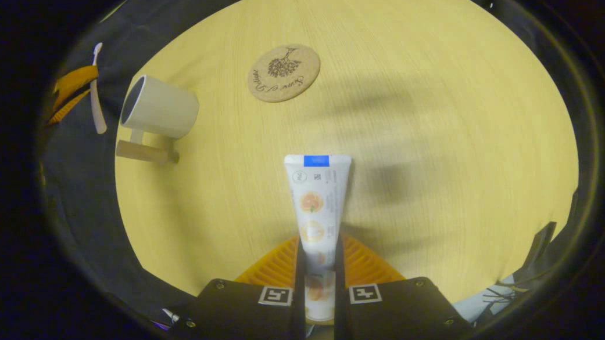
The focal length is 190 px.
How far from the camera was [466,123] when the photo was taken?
12.8cm

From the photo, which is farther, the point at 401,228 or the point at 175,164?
the point at 175,164

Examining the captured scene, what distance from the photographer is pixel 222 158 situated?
20.9cm

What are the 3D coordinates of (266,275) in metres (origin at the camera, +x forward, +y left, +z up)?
(0.088, 0.021, -0.065)

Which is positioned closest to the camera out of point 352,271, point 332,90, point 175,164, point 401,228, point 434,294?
point 434,294

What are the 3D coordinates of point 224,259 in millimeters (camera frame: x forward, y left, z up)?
(204, 101, -128)

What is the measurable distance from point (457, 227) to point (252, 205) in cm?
20.8

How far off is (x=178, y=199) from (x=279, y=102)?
0.677 ft

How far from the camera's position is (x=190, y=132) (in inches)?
9.12

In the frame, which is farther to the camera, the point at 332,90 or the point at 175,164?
the point at 175,164

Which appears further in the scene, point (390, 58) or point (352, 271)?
point (390, 58)

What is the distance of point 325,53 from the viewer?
7.11 inches

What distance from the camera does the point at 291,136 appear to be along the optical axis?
184 millimetres

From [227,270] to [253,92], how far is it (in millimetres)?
252

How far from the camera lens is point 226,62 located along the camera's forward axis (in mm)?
226

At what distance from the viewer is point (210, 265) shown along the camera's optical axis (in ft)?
0.697

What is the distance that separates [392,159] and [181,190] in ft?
0.877

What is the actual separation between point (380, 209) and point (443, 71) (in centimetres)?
18.0

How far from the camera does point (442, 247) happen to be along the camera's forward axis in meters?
0.131

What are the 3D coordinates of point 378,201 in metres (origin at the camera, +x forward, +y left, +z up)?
(0.155, -0.066, -0.031)

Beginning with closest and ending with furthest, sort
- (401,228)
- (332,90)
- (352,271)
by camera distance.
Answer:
(352,271)
(401,228)
(332,90)

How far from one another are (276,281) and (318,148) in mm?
131

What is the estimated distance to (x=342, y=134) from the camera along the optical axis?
0.170m
